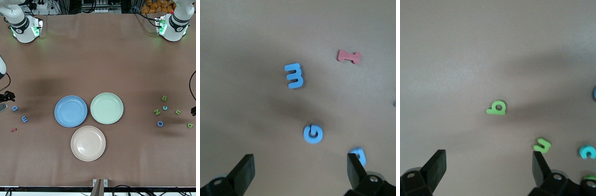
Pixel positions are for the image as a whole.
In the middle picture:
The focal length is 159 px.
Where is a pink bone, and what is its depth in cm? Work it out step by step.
Location: (349, 56)
Opposite edges: (338, 54), (360, 58)
Apparent size = √((360 − 338)² + (58 − 54)²) = 22 px
Real size ≈ 3.3 cm
Distance from the camera = focal length × real size ÷ apparent size = 159 × 3.3 ÷ 22 = 23.8 cm
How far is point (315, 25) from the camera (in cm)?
23.5
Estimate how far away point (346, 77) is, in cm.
24.9
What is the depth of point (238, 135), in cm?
27.7
